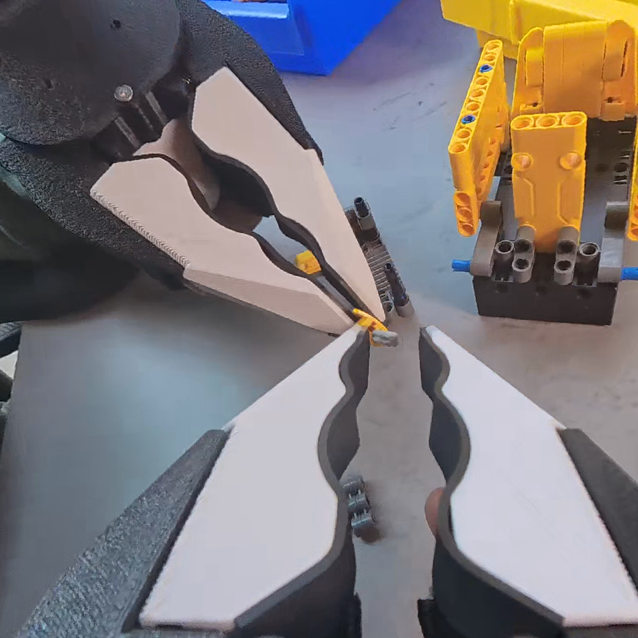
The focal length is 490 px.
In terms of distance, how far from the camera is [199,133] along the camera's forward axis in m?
0.184

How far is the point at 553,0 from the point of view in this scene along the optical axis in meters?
0.252

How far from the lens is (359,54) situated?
39.8cm

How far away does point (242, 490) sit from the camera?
8.2cm

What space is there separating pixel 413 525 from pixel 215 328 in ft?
0.506

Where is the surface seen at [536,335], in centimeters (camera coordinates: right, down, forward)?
(9.5, 0.8, 20.2)

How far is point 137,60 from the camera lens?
0.187 metres

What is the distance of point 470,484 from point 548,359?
137 millimetres

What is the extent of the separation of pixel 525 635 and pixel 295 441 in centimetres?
5.0

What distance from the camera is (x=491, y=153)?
0.707ft

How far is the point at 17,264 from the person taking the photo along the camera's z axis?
0.356 metres

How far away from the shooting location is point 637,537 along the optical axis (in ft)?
0.206

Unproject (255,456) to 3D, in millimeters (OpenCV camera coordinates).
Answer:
(-11, 25, 89)

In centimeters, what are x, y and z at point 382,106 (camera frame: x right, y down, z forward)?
(4.6, -13.8, 34.7)

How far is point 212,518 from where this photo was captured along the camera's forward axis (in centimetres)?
7.7
